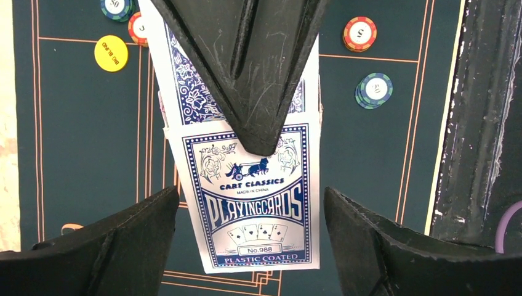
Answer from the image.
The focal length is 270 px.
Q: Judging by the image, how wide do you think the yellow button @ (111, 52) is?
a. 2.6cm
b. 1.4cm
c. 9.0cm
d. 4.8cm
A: d
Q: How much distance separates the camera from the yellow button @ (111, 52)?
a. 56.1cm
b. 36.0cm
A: b
